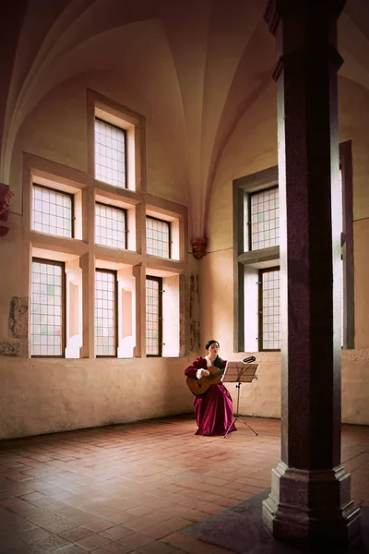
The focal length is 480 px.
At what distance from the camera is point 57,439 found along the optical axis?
23.5 feet

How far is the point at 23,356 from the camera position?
24.7 ft

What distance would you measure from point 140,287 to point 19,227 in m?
2.73

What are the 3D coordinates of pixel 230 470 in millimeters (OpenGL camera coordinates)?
(501, -2122, -5246)

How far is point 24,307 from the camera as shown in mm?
7648

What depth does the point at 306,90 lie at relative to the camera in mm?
3543

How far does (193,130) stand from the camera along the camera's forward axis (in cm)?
1017

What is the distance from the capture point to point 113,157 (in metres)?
9.78

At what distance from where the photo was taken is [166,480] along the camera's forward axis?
486 cm

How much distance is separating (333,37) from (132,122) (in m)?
6.78

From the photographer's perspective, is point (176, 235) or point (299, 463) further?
point (176, 235)

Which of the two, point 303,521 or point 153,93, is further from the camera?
point 153,93

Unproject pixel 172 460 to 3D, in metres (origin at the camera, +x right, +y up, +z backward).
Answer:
(-0.14, -2.21, -5.76)

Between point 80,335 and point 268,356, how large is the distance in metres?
3.66

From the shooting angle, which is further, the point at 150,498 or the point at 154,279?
the point at 154,279

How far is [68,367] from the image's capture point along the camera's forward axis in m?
8.08

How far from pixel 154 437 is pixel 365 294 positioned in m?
4.24

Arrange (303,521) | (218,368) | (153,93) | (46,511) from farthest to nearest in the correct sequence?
(153,93) > (218,368) > (46,511) > (303,521)

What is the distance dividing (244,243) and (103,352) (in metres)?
3.68

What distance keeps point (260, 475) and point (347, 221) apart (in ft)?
16.6

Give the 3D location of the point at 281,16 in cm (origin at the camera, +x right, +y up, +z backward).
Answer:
(75, 200, -366)

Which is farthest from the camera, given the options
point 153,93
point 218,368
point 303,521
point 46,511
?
point 153,93

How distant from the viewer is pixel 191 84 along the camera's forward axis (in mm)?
9492
